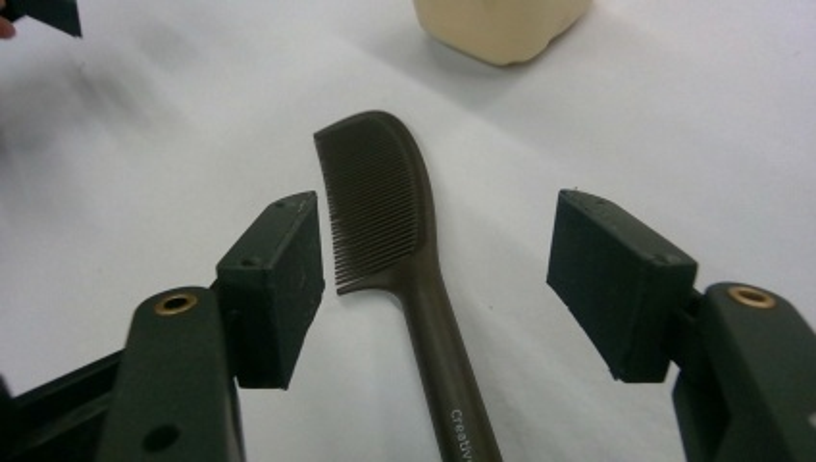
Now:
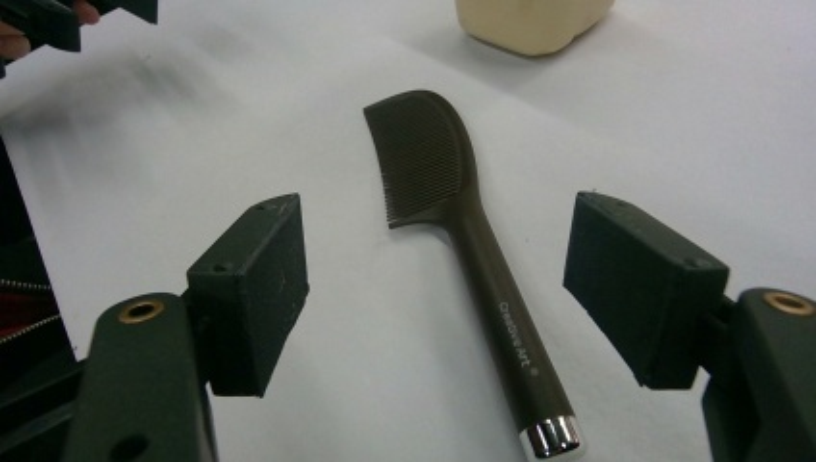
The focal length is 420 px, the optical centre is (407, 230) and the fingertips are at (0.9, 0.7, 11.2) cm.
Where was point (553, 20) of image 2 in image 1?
[524, 22]
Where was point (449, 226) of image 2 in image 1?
[402, 292]
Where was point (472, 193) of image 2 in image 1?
[429, 254]
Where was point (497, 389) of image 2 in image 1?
out of view
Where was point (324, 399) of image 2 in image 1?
out of view
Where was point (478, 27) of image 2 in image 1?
[441, 31]
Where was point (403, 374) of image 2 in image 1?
out of view
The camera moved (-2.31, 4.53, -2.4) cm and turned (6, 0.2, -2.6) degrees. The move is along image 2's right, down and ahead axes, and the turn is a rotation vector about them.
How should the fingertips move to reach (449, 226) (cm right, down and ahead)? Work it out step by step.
Same point in image 1: (402, 292)
Lens distortion: small
Corrected for the turn = (402, 292) rotated by (-6, -0.2, 2.6) degrees = (397, 337)
Shift in y = 337 - 226 = 111 px
Pixels from centre = 337 - 230 = 107 px
Depth = (focal length * move down - pixels from centre * move ahead) / shift = (420 * 4.53 - 107 * (-2.4)) / 111 = (1902.6 - (-256.8)) / 111 = 2159.4 / 111 = 19.5 cm
Right of the camera = (x - centre x) * depth / focal length = (449 - 407) * 19.5 / 420 = 1.9 cm
Down from the camera = (y - centre y) * depth / focal length = (226 - 230) * 19.5 / 420 = -0.2 cm
Offset = (right, down, depth) - fingertips = (1.9, -0.2, 19.5) - (0.9, 0.7, 11.2) = (1.0, -0.9, 8.3) cm
Between the fingers? no
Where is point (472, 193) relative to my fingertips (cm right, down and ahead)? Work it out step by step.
Same point in image 1: (429, 254)
Lens distortion: small
Corrected for the turn = (429, 254) rotated by (-6, -0.2, 2.6) degrees = (426, 299)
Shift in y = 299 - 193 = 106 px
Pixels from centre = 299 - 230 = 69 px
Depth = (focal length * move down - pixels from centre * move ahead) / shift = (420 * 4.53 - 69 * (-2.4)) / 106 = (1902.6 - (-165.6)) / 106 = 2068.2 / 106 = 19.5 cm
Right of the camera = (x - centre x) * depth / focal length = (472 - 407) * 19.5 / 420 = 3.0 cm
Down from the camera = (y - centre y) * depth / focal length = (193 - 230) * 19.5 / 420 = -1.7 cm
Offset = (right, down, depth) - fingertips = (3.0, -1.7, 19.5) - (0.9, 0.7, 11.2) = (2.1, -2.4, 8.3) cm
Between the fingers? no
